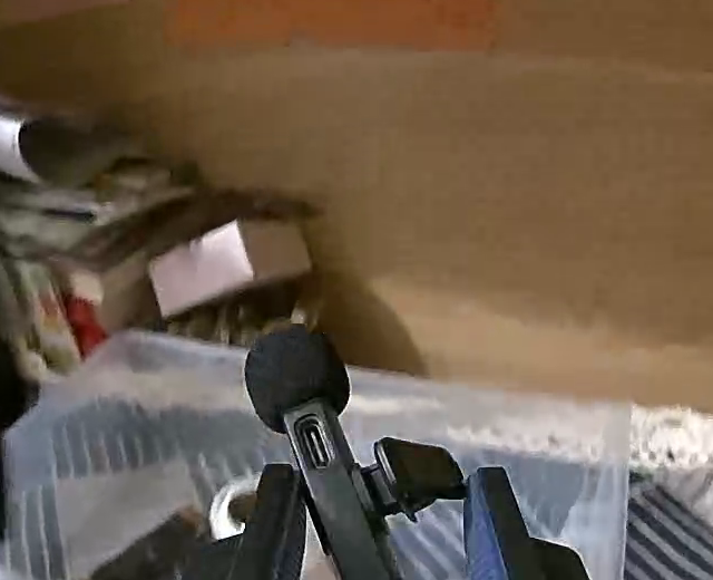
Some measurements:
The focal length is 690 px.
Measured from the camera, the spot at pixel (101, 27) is 42 centimeters away.
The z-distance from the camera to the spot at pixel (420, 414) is 35 centimeters.
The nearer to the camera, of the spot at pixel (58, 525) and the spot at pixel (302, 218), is the spot at pixel (58, 525).
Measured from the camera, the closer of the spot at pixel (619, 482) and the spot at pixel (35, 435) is the spot at pixel (619, 482).
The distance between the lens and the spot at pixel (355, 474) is 12 centimeters.
